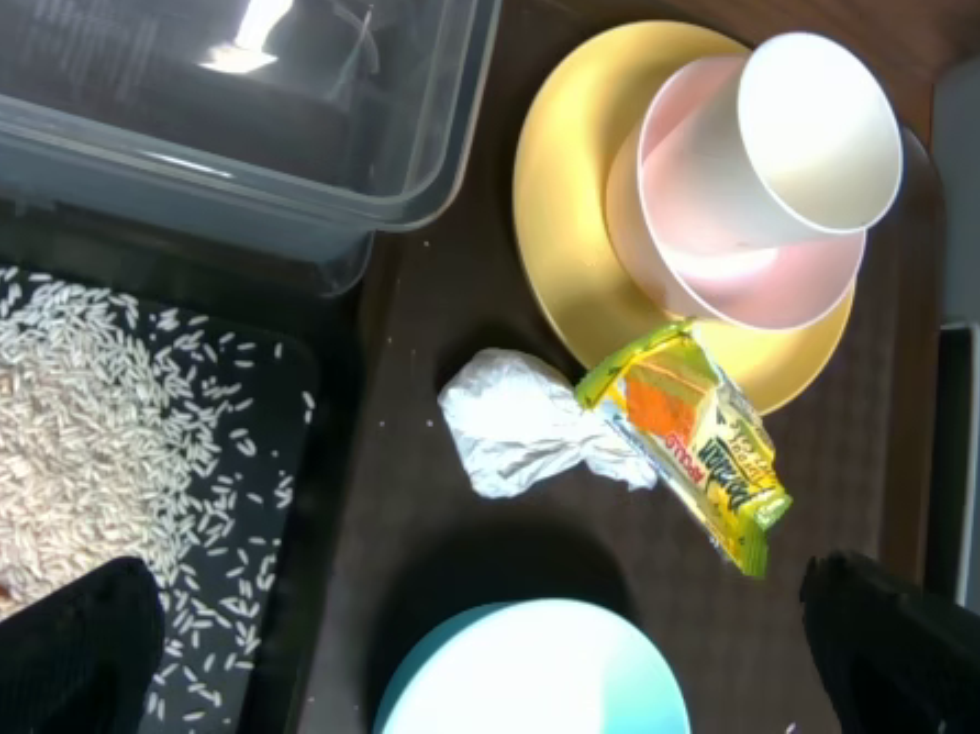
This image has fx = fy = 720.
> A caption banner slides in from one edge of the photo. From which edge, bottom or top, must it come to cover the snack wrapper before the white cup?
Bottom
> Which of the white cup or the snack wrapper would a wiper moving downward from the image's top border reach sooner?
The white cup
